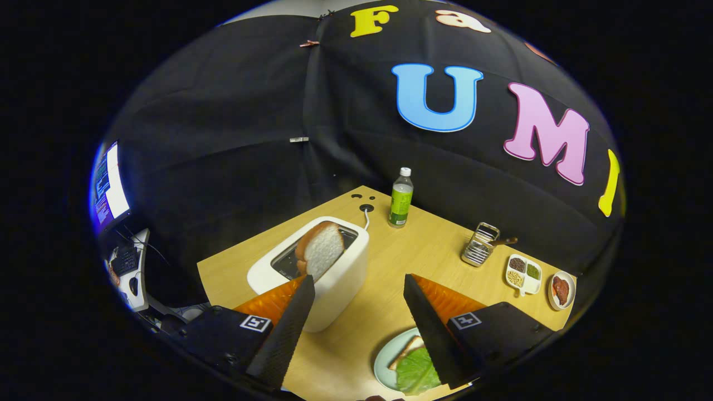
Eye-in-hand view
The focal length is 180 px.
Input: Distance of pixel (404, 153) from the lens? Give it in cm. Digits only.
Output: 65.5
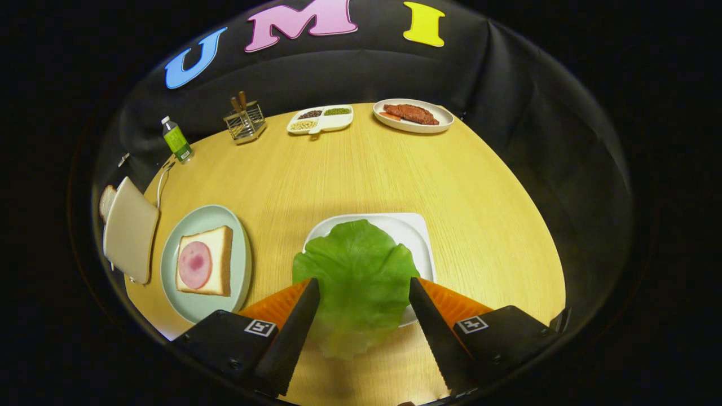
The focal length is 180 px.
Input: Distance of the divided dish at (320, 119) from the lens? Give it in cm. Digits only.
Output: 38.2
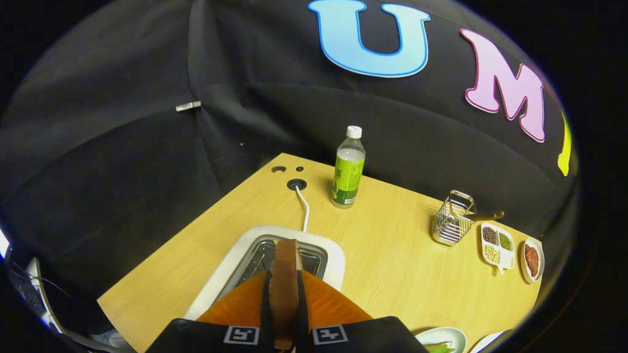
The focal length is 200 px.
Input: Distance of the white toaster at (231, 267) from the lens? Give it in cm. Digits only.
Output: 16.3
